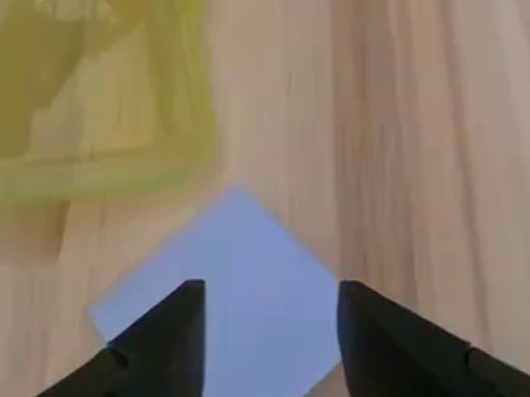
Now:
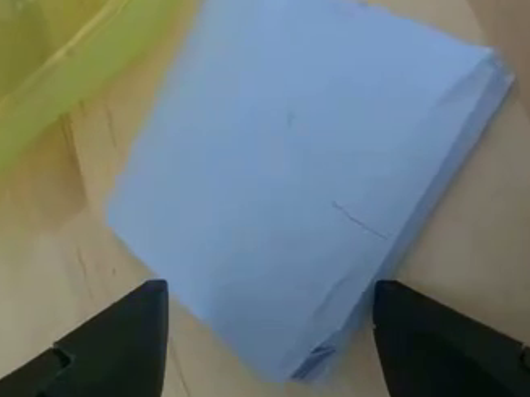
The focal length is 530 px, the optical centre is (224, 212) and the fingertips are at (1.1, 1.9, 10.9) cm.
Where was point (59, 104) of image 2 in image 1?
[66, 186]
